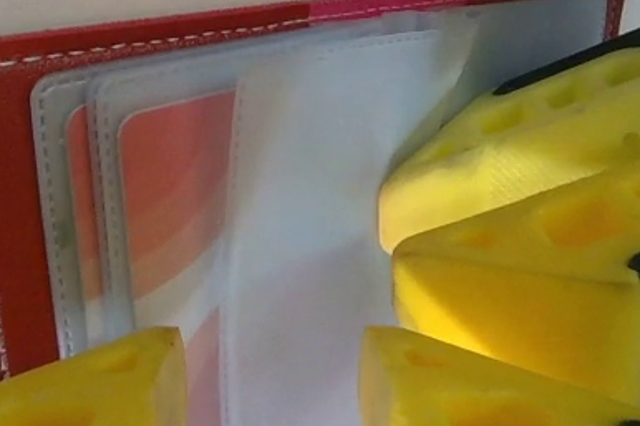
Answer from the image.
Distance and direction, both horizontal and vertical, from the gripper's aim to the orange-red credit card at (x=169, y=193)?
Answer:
0.6 inches left and 0.7 inches up
